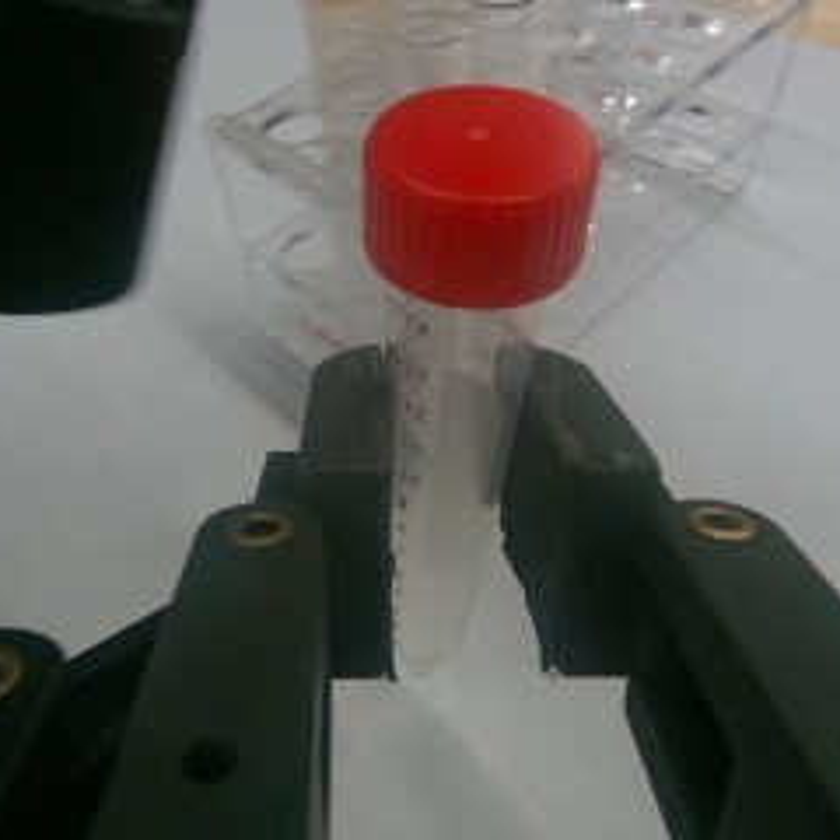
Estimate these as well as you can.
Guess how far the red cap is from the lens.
57 mm
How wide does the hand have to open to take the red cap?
17 mm
